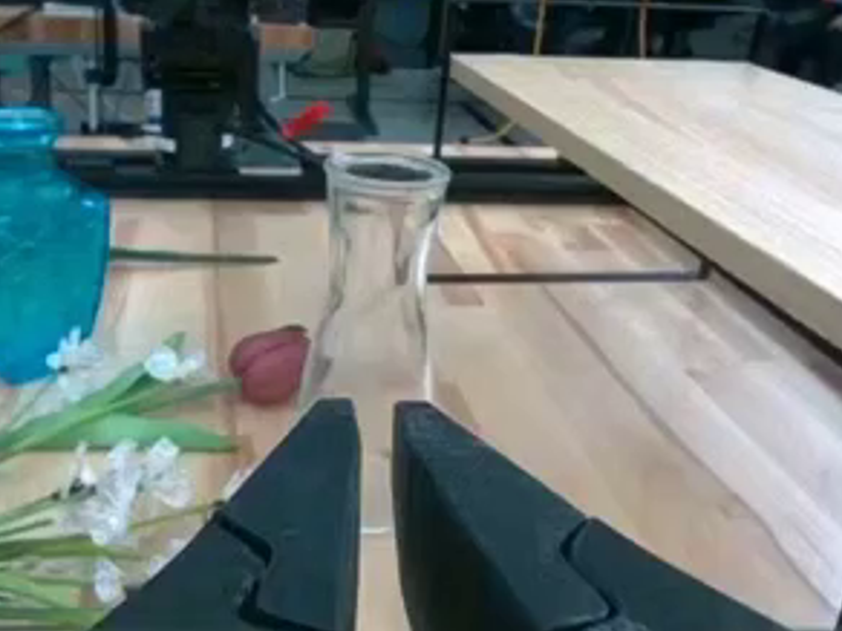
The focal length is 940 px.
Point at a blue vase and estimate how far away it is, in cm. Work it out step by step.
Pixel: (18, 220)
Opposite edges: (20, 108), (20, 381)
Apparent size = 381 - 108 = 273 px
Actual size ≈ 13.3 cm
Distance = focal length · actual size / apparent size = 940 · 13.3 / 273 = 45.8 cm
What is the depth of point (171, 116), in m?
0.73
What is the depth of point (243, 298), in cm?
57.5
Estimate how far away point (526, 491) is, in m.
0.08
